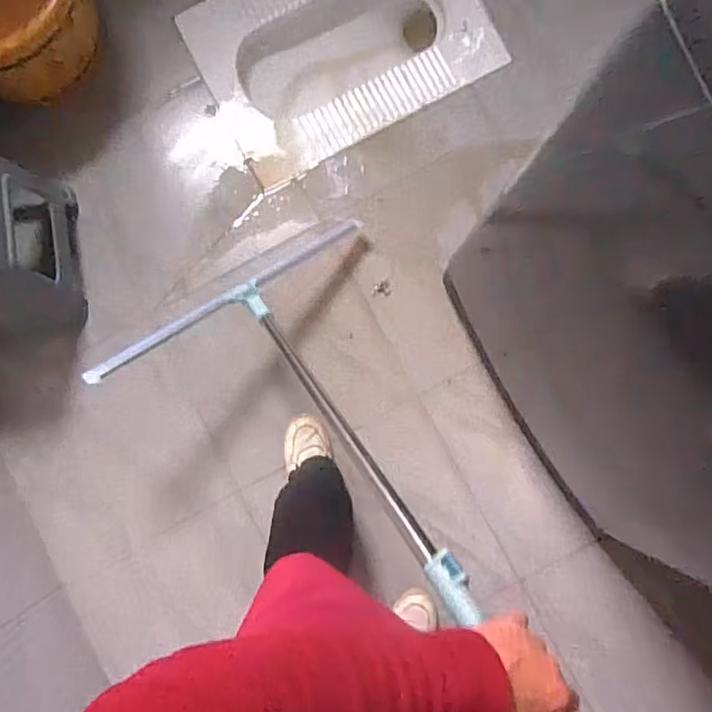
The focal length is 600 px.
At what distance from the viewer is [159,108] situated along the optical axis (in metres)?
1.303

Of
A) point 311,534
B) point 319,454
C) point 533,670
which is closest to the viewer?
point 533,670

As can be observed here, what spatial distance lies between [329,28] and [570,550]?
1239 mm

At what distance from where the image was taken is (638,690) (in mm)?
1157

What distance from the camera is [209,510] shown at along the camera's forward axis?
119.4 centimetres

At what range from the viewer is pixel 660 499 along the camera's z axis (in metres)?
1.295

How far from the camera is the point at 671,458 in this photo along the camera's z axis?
127.7 cm

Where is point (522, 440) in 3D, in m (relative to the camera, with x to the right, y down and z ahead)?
(0.325, 0.168, 1.203)

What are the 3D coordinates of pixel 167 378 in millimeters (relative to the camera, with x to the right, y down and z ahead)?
(-393, 48, 1207)

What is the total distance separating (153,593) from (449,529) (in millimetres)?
595

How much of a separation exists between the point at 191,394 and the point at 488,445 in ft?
2.011

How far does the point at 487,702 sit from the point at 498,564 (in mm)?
820

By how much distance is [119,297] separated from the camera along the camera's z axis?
1.219m

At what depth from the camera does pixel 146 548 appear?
1154 millimetres

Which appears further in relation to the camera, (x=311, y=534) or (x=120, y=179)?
(x=120, y=179)

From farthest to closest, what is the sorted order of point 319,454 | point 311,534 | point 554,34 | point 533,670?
1. point 554,34
2. point 319,454
3. point 311,534
4. point 533,670

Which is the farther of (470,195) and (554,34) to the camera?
(554,34)

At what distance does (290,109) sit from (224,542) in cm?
93.9

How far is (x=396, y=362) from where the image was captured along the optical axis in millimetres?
1225

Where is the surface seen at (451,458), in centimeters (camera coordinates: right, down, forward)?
(18.8, 20.8, 121.7)

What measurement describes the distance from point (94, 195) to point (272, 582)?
944 mm

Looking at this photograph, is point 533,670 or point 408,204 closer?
point 533,670

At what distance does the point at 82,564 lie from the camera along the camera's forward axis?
1.125 meters
